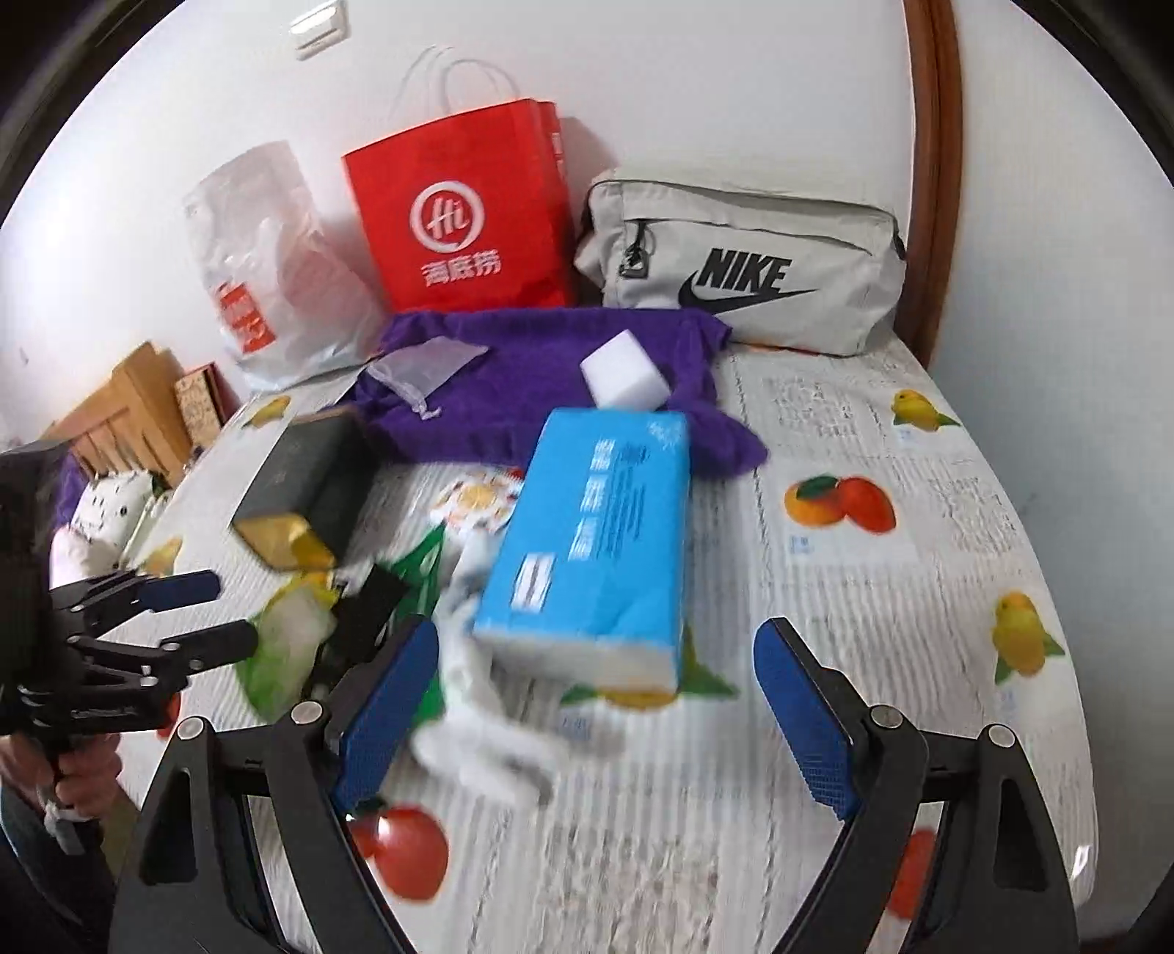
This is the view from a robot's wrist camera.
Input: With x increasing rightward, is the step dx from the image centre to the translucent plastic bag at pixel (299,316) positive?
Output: no
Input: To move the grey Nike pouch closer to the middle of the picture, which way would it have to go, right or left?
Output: left
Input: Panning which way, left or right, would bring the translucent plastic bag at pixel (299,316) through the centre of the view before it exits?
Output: left
